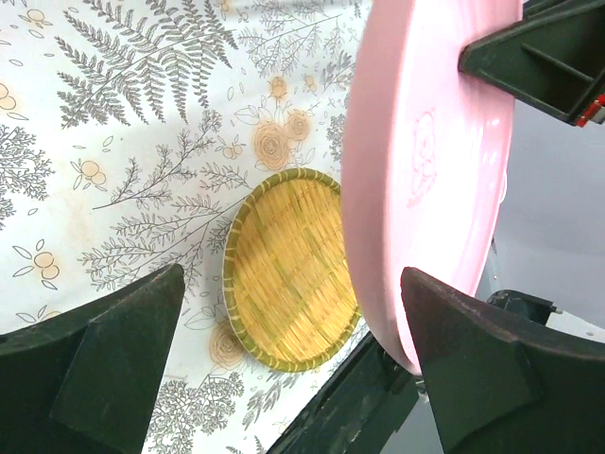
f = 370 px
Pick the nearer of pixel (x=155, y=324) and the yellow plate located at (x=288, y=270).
pixel (x=155, y=324)

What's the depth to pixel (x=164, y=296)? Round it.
13 centimeters

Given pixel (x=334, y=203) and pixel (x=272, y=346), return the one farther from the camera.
pixel (x=334, y=203)

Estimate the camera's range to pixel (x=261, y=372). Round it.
32 centimeters

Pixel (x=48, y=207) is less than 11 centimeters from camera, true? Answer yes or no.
no

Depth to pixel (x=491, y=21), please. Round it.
20 centimeters

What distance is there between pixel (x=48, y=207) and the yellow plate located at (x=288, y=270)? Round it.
19 centimeters

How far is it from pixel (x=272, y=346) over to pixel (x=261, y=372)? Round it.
3 centimeters

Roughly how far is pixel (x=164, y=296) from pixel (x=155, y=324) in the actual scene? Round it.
1 centimeter

